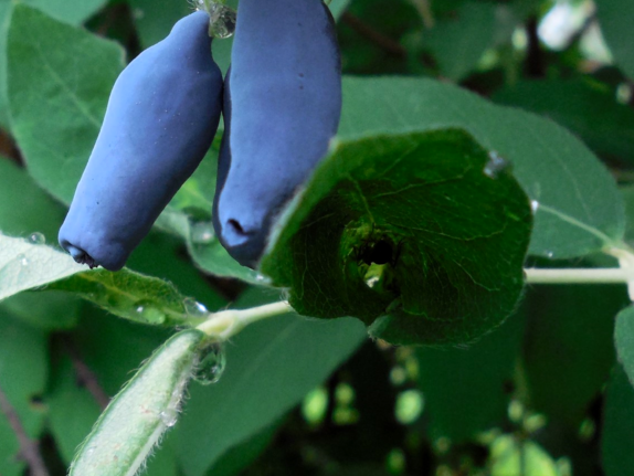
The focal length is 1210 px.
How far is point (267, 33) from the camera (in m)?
0.087
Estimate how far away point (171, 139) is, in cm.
9.1
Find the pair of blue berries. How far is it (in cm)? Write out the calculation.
Location: (188, 115)
Endpoints: (76, 258), (328, 12)
Size in the image = sqrt((328 - 76)^2 + (258 - 12)^2) = 352 px
Real size: about 2.6 cm
Depth = focal length * real size / size in the image = 1210 * 2.6 / 352 = 8.9 cm
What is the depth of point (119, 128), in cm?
9.1
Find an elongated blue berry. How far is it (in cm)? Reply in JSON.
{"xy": [275, 105], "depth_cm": 8.5}
